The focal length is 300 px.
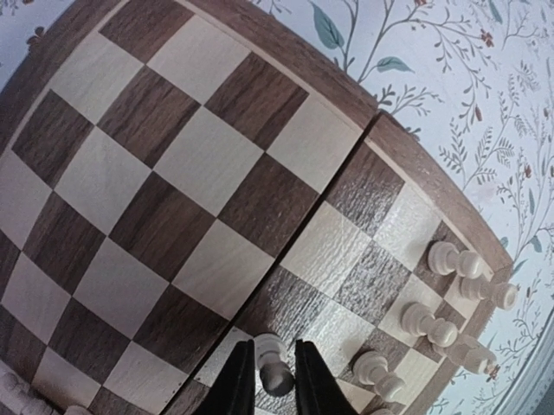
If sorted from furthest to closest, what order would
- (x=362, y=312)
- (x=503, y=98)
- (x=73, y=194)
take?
(x=503, y=98) → (x=362, y=312) → (x=73, y=194)

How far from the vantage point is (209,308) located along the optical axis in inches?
4.19

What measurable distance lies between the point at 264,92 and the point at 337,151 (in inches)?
1.47

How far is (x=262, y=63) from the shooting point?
0.109 meters

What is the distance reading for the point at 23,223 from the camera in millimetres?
89

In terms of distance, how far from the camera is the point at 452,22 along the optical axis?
0.537 ft

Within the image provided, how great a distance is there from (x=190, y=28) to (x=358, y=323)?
5.71 inches

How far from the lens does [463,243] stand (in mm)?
134

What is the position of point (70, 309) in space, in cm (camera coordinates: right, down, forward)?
(-8.3, 4.3, 9.4)

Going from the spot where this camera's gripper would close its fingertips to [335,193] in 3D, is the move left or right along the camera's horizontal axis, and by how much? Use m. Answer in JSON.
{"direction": "right", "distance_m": 0.024}

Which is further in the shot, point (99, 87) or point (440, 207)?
point (440, 207)

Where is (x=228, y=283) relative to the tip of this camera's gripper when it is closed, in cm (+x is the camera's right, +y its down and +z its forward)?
(-1.8, -2.2, 1.4)

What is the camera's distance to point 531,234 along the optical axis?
0.612 feet

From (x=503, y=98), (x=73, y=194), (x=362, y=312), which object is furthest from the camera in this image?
(x=503, y=98)

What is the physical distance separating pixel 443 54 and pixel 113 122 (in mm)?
200

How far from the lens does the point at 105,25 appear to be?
94 millimetres

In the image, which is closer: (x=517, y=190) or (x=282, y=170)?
(x=282, y=170)

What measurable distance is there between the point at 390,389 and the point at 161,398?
97 millimetres

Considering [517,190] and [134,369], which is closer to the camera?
[134,369]

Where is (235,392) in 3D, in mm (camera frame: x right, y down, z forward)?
(-10, 47, 62)

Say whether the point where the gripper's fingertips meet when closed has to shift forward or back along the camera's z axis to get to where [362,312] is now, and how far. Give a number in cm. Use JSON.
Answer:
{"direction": "forward", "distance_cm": 2.7}

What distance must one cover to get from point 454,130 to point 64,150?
8.29 inches

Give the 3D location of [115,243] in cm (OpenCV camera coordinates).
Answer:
(-5.9, 1.5, 9.9)

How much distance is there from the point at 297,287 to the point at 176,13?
12.4 centimetres

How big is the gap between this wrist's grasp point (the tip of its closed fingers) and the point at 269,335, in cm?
1.7

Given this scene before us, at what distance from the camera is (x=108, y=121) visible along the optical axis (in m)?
0.097

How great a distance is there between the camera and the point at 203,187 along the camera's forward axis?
105mm
